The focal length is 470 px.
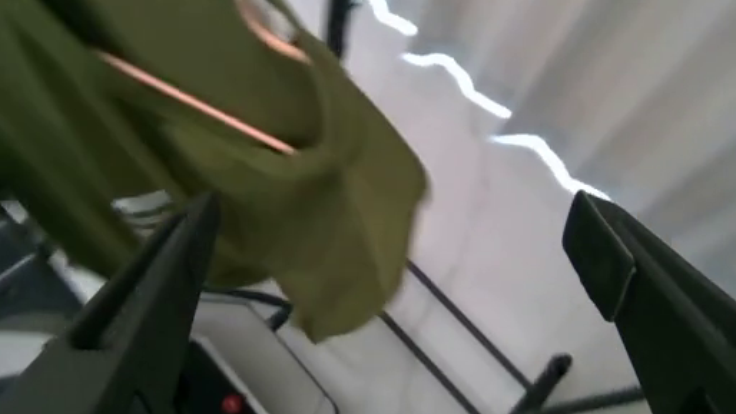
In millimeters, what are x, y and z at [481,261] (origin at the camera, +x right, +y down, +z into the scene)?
(296, 141, 1213)

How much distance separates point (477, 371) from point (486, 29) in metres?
0.951

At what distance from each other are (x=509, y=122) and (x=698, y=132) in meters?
0.487

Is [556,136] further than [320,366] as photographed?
Yes

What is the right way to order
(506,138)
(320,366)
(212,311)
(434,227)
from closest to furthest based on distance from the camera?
(212,311), (320,366), (434,227), (506,138)

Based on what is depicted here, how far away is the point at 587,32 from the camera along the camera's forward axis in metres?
1.137

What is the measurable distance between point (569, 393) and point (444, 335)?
0.320 metres

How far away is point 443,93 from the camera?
58.35 inches

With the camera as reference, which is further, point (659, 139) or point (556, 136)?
point (556, 136)

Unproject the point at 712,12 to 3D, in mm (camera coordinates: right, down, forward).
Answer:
(681, -385, 928)

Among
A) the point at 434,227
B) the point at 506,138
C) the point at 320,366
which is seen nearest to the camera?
the point at 320,366

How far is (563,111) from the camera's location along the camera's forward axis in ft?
4.308

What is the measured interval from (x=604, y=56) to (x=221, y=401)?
114.0cm

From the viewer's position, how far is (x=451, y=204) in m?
1.285

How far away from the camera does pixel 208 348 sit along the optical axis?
0.744 metres

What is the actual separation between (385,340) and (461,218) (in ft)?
1.325

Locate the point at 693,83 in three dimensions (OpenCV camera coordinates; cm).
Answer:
(70.9, -26.8, 101.8)

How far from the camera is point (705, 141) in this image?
1.043 metres

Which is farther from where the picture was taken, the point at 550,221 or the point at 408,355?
the point at 550,221

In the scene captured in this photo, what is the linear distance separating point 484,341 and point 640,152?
633mm

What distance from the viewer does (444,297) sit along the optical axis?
3.738 ft

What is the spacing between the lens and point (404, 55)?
1534mm

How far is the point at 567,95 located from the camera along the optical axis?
4.184 ft
